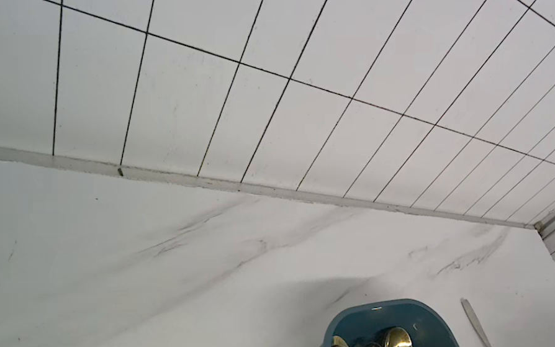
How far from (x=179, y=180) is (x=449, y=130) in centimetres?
34.3

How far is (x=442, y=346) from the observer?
400 mm

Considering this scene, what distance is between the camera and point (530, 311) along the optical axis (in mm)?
603

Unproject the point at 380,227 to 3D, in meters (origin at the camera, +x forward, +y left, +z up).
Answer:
(0.574, -0.148, -0.072)

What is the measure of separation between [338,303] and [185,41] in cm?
28.5

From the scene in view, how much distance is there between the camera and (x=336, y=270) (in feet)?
1.593

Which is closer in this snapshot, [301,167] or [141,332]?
[141,332]

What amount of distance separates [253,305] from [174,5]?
0.824 ft

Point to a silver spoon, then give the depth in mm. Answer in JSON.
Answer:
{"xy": [488, 346], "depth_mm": 505}

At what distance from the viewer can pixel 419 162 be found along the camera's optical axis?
0.578m

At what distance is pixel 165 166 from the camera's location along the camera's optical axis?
1.585ft

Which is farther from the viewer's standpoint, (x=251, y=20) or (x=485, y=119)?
(x=485, y=119)

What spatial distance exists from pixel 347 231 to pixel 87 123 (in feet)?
0.993

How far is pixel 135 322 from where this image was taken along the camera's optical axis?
36.0cm

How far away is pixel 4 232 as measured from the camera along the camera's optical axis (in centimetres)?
37.4

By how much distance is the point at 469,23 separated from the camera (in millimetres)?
435

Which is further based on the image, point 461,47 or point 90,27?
point 461,47

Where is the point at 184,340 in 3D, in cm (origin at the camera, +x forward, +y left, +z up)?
(36.4, 7.8, -13.6)
